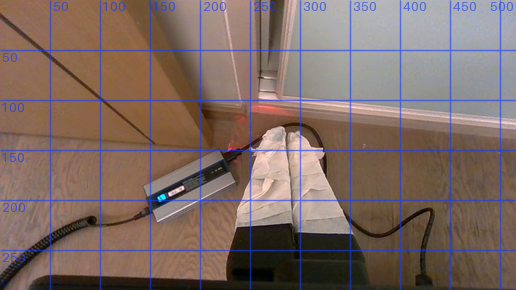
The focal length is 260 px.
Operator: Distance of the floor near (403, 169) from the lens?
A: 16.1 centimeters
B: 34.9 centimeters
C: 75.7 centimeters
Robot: C
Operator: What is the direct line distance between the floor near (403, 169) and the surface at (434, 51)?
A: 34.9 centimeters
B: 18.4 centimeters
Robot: A
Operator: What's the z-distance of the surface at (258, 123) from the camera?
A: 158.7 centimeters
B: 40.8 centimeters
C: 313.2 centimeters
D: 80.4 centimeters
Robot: D
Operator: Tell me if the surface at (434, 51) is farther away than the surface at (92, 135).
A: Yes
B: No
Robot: B
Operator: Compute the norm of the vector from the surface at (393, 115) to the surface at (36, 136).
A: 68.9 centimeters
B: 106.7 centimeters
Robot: B
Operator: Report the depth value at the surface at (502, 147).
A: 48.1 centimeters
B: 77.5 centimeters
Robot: B
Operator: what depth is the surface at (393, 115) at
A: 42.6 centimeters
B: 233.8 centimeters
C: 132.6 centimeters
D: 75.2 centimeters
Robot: D
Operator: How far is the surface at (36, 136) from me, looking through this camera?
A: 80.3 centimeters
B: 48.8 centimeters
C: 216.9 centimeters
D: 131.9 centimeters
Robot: A
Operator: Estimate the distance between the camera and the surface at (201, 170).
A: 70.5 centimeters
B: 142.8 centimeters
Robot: A
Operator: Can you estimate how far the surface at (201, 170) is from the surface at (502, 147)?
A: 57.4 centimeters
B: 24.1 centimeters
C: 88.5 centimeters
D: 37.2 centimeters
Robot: C
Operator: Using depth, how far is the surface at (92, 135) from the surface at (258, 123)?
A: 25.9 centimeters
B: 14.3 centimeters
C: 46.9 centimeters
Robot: C
